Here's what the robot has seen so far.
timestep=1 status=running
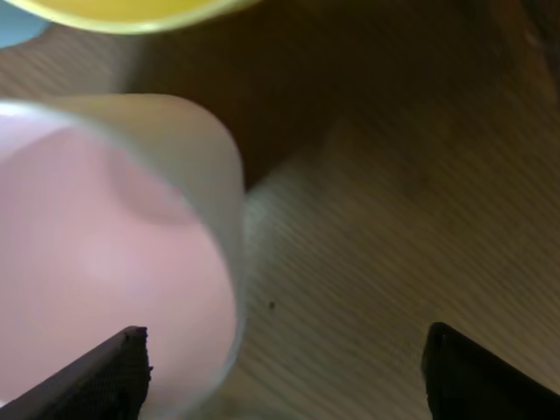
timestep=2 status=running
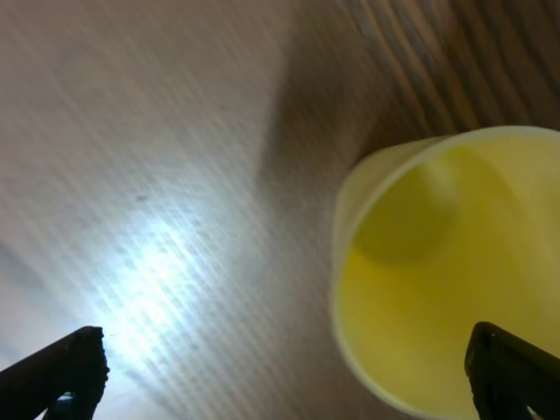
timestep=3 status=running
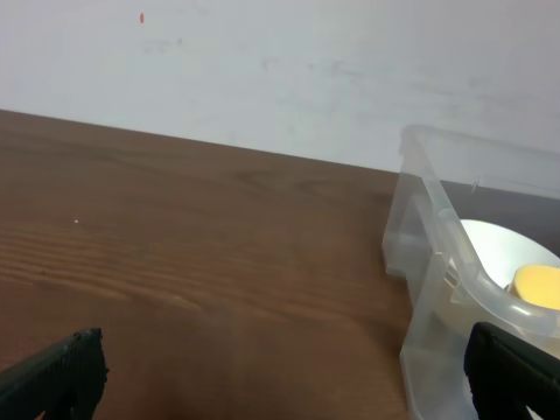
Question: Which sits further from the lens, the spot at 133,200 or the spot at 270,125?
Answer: The spot at 270,125

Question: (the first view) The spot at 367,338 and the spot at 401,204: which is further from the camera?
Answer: The spot at 367,338

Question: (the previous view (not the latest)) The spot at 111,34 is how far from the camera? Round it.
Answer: 0.16 m

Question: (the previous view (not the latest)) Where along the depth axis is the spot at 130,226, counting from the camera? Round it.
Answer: 0.18 m

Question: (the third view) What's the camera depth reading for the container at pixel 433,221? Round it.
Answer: 0.26 m

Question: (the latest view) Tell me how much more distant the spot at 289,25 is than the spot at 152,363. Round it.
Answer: 0.26 m

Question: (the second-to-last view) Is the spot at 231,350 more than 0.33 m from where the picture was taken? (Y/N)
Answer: N

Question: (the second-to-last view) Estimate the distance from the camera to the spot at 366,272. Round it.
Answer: 0.17 m

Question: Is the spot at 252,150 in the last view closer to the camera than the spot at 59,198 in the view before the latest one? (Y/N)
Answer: N

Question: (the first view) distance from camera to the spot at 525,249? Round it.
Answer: 0.16 m

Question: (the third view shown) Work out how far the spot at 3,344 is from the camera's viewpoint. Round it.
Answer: 0.26 m

